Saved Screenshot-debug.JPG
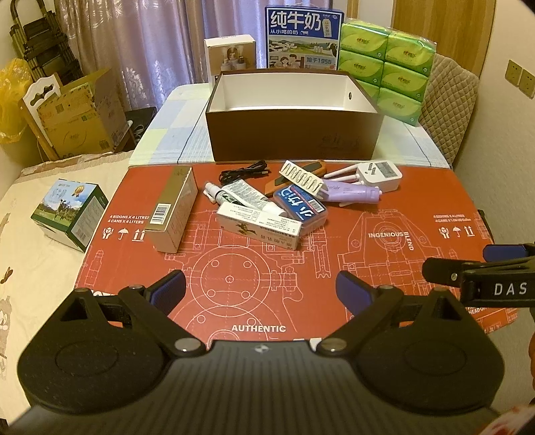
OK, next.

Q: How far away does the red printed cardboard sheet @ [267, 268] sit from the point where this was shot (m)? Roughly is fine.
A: ~0.35 m
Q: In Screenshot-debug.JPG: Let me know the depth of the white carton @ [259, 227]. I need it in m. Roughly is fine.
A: ~0.36 m
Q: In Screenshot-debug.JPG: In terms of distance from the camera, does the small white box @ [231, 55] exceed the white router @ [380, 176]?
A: Yes
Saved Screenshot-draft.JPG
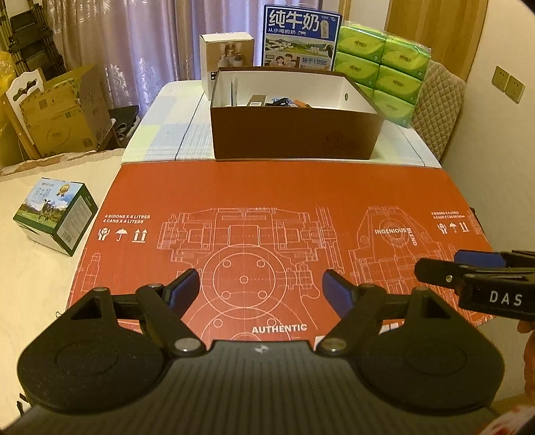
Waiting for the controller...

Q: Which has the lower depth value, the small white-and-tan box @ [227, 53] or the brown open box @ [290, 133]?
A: The brown open box
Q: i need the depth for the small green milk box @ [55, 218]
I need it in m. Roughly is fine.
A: ~0.55 m
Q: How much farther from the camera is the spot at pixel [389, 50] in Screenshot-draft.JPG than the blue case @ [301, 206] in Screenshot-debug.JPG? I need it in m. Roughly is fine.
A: 0.12 m
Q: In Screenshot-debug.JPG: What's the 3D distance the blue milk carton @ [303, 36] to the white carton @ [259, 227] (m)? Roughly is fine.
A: ~0.59 m
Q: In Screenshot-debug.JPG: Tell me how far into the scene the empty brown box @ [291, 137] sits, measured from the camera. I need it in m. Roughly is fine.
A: ~0.46 m
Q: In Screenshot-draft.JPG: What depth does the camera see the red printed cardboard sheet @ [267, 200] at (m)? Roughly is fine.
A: ~0.43 m
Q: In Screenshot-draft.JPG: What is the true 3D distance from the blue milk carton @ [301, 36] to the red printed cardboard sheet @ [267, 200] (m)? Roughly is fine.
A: ~0.53 m
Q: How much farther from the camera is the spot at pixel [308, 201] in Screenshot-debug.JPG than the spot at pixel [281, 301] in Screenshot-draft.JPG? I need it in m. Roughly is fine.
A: 0.08 m
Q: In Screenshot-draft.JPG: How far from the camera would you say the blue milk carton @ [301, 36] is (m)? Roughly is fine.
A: ~0.59 m
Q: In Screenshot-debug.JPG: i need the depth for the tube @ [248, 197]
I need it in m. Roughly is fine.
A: ~0.43 m
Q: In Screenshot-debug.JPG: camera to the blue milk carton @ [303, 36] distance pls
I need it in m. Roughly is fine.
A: ~0.59 m
